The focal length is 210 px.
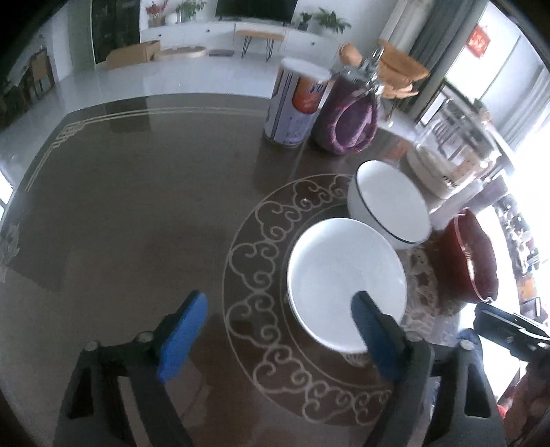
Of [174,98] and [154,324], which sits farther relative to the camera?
[174,98]

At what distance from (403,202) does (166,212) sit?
289 millimetres

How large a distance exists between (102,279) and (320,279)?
0.732 ft

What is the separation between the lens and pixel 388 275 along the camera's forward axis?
17.9 cm

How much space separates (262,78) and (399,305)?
2.018 metres

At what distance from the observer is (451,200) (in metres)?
0.368

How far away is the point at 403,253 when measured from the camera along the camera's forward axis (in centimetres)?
25.9

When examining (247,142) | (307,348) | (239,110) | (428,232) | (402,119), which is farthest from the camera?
(402,119)

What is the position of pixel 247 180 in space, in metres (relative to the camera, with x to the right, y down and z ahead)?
(-0.037, -0.069, 0.252)

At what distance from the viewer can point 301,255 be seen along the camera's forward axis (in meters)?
0.164

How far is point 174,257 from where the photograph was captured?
0.192 metres

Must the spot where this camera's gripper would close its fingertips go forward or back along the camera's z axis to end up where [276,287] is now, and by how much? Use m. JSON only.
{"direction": "forward", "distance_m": 0.072}

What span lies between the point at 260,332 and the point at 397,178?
248mm

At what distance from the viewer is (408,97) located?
1677mm

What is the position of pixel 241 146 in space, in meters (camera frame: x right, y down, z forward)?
(-0.051, -0.125, 0.275)

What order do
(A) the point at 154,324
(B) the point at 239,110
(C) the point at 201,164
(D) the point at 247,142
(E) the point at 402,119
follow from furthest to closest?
(E) the point at 402,119
(B) the point at 239,110
(D) the point at 247,142
(C) the point at 201,164
(A) the point at 154,324

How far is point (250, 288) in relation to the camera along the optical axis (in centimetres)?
19.7

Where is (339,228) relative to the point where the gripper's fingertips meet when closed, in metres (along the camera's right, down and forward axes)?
(0.054, -0.041, 0.051)

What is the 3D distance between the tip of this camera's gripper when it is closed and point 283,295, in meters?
0.074

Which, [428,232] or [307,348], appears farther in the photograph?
[428,232]

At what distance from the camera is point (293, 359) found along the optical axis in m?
0.175

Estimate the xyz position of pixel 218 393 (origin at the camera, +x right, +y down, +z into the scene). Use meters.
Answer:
(-0.054, 0.141, 0.146)

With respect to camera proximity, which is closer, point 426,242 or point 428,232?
point 428,232

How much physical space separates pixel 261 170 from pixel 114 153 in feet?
0.746

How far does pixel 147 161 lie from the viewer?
0.763 ft

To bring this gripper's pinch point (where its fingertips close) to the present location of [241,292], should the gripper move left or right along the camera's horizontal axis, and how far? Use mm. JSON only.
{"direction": "left", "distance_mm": 34}

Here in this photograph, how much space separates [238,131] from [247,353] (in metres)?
0.292
